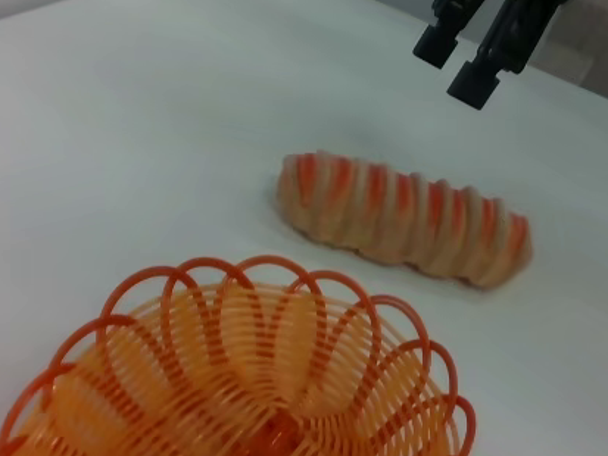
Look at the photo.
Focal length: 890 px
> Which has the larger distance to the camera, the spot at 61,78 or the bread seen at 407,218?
The spot at 61,78
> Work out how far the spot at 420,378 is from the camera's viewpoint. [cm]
33.7 cm
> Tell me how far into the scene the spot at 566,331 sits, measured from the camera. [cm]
46.7 cm
